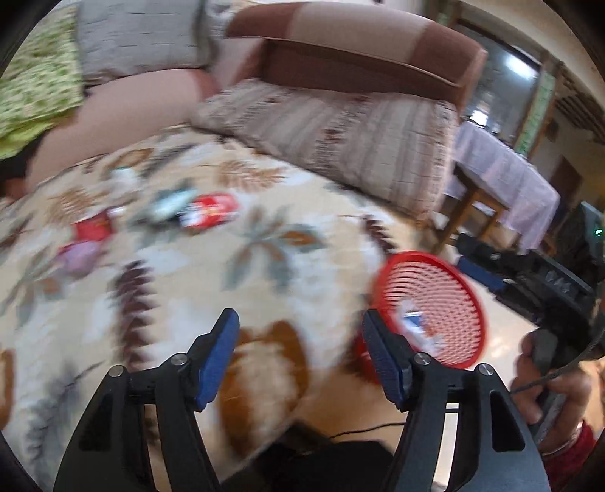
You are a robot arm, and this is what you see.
Estimate depth: the point at column 316, row 214. Tell me briefly. Answer: Depth: 378 millimetres.
What depth would a depth sensor at the camera report for the striped cushion at column 333, row 132? Tell me briefly. Answer: 496 millimetres or so.
Compare the depth of the point at column 349, row 395 and the point at column 390, row 126; which is closer to the camera? Tell me briefly. Answer: The closer one is the point at column 349, row 395.
checking depth order, the point at column 207, row 85 or the point at column 362, row 286 nearer the camera? Tell me briefly. Answer: It looks like the point at column 362, row 286 is nearer.
Measure how far the point at column 207, row 85 and the striped cushion at column 333, row 132 are from each other. Tell me briefly. Answer: Around 527 millimetres, point to point.
nearer the camera? the point at column 250, row 435 or the point at column 159, row 157
Tell me briefly. Answer: The point at column 250, row 435 sits closer.
